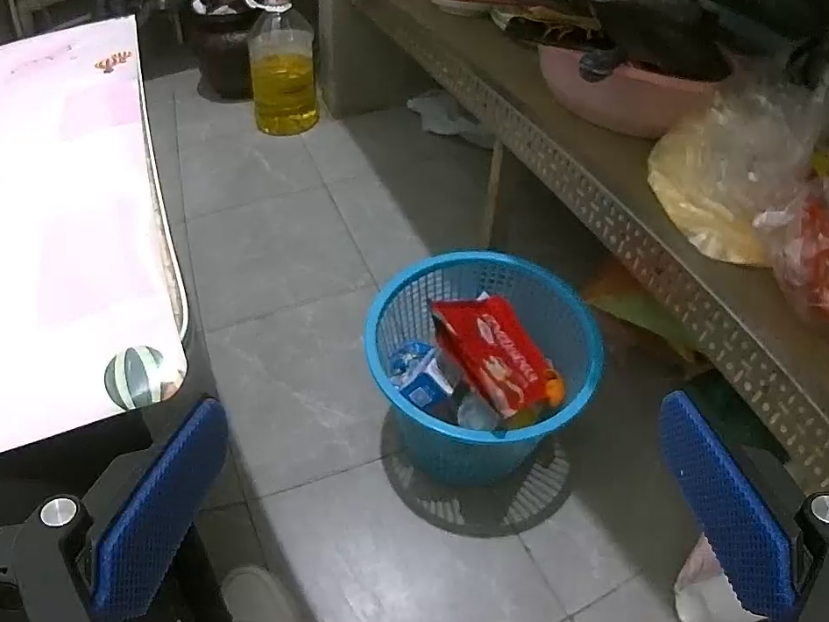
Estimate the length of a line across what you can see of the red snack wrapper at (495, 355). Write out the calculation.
Actual size ≈ 14.3 cm
Edge pixels: (458, 302), (534, 411)
Size in pixels = sqrt((534 - 458)^2 + (411 - 302)^2) = 133 px
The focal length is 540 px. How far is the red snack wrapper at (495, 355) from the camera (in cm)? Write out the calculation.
Depth = focal length * actual size / size in pixels = 540 * 14.3 / 133 = 58.1 cm
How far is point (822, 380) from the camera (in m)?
0.332
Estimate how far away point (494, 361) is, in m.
0.543
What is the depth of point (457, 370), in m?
0.467
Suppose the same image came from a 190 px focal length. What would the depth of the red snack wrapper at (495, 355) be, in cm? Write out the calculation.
Depth = focal length * actual size / size in pixels = 190 * 14.3 / 133 = 20.4 cm
